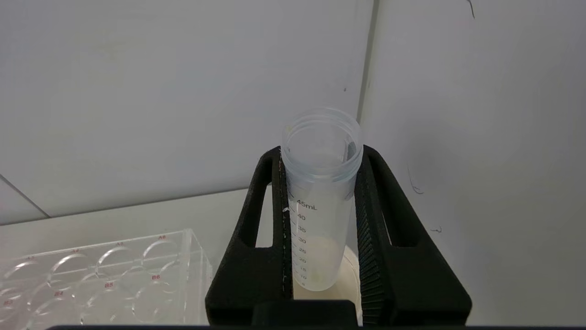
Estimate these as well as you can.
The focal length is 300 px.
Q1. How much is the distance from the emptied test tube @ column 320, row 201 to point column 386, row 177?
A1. 3 centimeters.

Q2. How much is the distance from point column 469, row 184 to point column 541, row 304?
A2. 7 centimeters.

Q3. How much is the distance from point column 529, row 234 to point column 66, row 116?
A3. 37 centimeters.

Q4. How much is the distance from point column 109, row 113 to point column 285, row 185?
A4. 24 centimeters.

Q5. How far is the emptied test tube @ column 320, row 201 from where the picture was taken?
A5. 15 centimeters.

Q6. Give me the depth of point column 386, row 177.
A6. 14 centimeters.

